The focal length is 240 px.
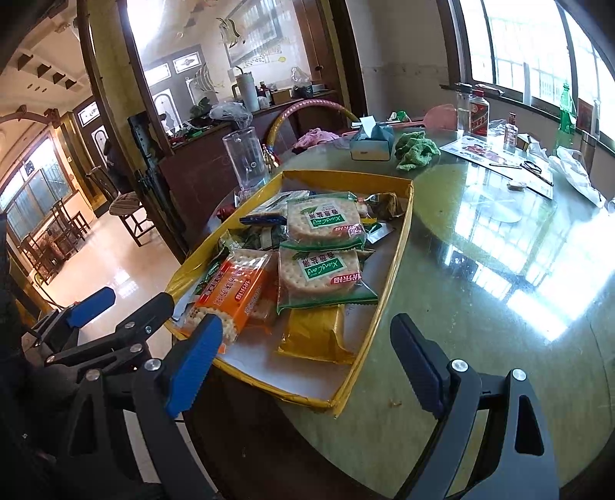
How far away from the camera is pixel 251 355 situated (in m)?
0.21

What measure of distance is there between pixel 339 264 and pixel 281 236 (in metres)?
0.10

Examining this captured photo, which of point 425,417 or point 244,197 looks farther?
point 244,197

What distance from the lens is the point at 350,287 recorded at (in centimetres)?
19.4

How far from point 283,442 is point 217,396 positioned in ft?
0.27

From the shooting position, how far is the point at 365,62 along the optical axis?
1391mm

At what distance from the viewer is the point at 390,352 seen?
0.700 ft

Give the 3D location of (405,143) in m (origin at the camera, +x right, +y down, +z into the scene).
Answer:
(0.221, -0.243, 0.450)

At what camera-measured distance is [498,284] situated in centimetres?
21.8

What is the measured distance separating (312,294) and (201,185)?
1.21 m

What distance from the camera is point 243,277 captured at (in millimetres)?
229

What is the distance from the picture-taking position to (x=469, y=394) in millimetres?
54

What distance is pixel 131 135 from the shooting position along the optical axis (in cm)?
88.8

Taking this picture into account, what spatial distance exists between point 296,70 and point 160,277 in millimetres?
1796

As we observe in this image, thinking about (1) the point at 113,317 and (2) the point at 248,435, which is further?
(1) the point at 113,317

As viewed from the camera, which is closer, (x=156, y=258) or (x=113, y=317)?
(x=113, y=317)

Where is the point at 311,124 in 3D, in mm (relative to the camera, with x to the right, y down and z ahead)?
(45, -867, 1420)

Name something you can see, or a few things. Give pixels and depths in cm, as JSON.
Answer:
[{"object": "yellow pack", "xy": [315, 335], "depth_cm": 18.6}, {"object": "green cloth", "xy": [417, 150], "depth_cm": 41.2}, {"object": "tissue box", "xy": [371, 140], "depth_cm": 44.1}]
